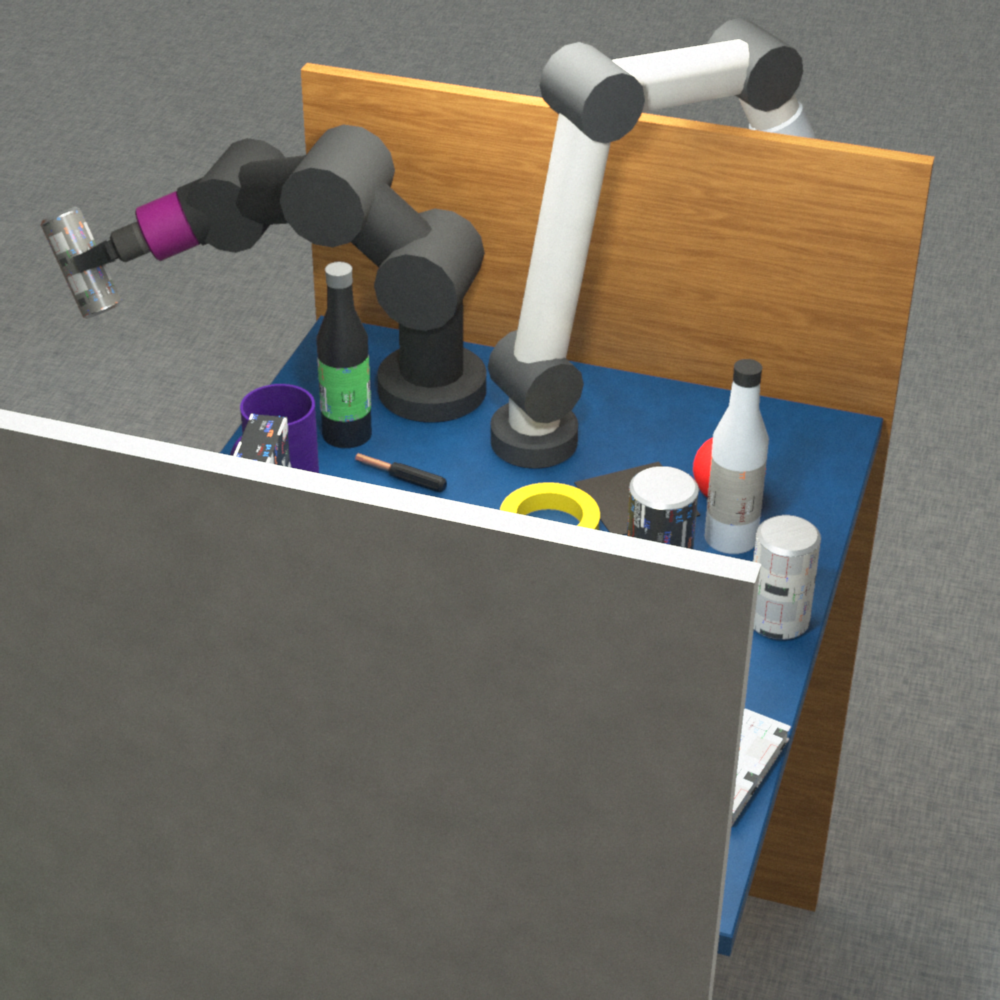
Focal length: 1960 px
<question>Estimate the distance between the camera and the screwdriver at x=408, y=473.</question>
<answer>2.28 m</answer>
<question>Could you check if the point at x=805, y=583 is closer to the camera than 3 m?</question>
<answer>yes</answer>
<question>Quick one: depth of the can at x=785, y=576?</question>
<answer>2.02 m</answer>
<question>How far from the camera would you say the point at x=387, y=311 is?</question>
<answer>2.32 m</answer>
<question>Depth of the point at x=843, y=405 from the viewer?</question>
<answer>2.42 m</answer>
